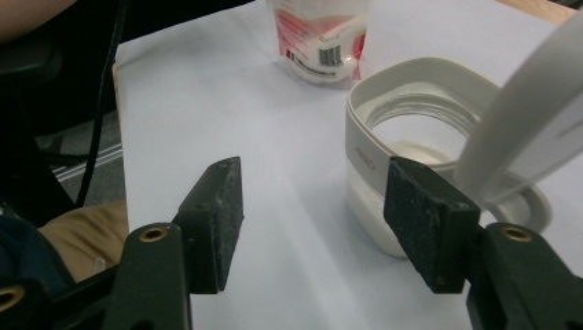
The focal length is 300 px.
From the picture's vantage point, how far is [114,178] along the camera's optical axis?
124.9 cm

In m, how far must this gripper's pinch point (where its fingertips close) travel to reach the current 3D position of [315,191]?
0.138

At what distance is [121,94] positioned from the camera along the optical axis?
1.275 feet

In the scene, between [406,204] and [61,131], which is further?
[61,131]

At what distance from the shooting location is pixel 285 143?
289 mm

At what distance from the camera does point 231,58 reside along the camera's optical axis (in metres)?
0.399

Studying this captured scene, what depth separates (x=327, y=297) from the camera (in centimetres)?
19.6

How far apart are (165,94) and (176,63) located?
0.213ft

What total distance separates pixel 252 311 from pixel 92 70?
1351mm

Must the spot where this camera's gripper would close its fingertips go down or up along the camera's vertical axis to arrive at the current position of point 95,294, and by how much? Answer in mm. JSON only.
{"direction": "down", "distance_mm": 23}

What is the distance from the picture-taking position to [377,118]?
0.614 feet

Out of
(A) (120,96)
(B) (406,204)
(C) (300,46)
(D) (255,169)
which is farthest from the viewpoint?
(A) (120,96)

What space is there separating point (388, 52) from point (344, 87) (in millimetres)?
79

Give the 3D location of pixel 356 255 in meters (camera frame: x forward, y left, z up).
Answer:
(0.210, -0.046, -0.064)

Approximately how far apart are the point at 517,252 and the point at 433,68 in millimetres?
136

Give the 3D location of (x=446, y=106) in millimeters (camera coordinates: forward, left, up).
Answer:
(177, -92, 35)

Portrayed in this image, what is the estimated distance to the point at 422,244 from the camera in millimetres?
84

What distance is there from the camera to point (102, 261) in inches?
11.08

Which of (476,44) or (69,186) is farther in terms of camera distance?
(69,186)

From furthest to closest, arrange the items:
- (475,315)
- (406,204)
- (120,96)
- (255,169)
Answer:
(120,96)
(255,169)
(406,204)
(475,315)

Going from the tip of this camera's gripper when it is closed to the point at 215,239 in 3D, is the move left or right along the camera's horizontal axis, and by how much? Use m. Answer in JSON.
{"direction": "left", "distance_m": 0.027}

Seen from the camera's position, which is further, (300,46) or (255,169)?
(300,46)

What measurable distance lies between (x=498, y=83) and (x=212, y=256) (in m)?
0.335

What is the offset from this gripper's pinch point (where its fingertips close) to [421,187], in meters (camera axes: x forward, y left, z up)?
(-0.028, -0.028, 0.000)

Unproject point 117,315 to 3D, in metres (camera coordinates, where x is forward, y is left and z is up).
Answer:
(0.049, 0.028, -0.025)

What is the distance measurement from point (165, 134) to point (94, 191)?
112.7 centimetres

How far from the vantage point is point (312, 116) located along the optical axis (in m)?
0.307
